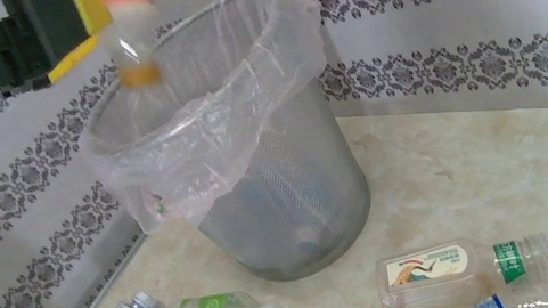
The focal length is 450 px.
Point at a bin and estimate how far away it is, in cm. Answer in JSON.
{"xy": [302, 200], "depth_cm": 49.9}
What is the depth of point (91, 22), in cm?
34.4
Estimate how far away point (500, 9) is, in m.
0.485
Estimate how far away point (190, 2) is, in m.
0.712
